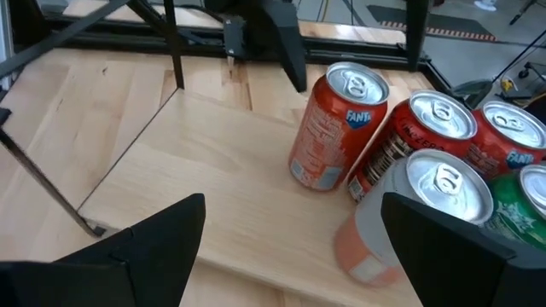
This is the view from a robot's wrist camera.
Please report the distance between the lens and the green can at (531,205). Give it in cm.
approx. 17.3 centimetres
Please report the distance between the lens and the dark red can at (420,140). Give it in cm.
approx. 21.5 centimetres
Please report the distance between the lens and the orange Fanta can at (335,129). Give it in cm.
approx. 23.2 centimetres
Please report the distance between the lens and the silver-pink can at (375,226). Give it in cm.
approx. 19.9 centimetres
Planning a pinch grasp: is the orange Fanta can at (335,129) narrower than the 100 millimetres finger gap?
yes
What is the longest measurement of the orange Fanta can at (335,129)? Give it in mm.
approx. 129 millimetres
